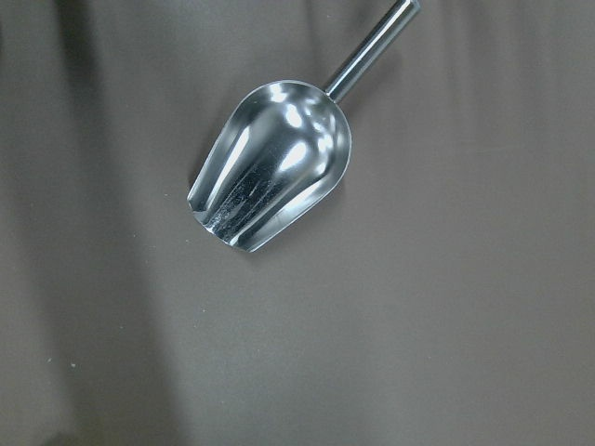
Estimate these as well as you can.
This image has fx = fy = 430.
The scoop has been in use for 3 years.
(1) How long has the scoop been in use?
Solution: The scoop has been in use for 3 years.
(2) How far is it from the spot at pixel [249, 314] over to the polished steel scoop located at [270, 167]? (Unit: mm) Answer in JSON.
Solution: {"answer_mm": 134}
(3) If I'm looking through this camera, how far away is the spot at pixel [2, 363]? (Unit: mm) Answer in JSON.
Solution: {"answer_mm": 361}
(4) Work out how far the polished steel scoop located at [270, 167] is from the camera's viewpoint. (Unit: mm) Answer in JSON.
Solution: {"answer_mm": 348}
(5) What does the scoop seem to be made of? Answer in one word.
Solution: Metal
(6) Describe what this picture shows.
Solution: A shiny, empty metal scoop with a straight handle lies on a plain grey surface.
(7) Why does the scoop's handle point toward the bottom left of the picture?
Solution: It doesn't; it points to the upper right.
